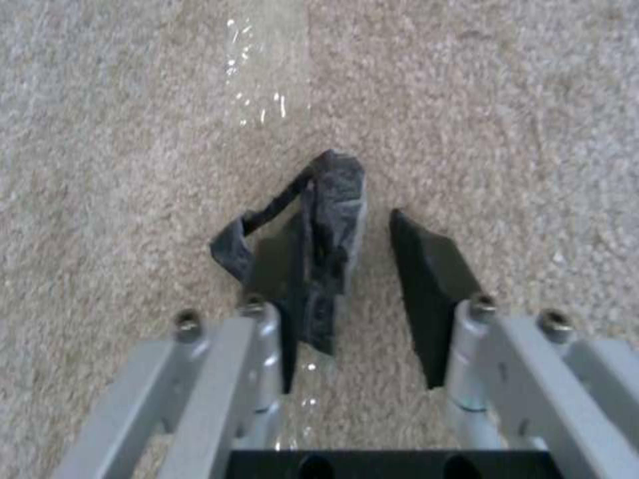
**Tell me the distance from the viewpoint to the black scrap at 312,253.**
4.6 inches.

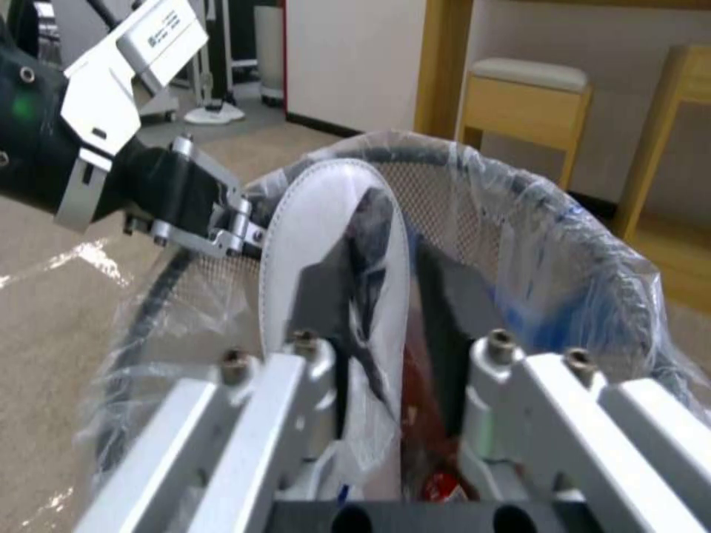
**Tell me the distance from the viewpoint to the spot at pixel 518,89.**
40.2 inches.

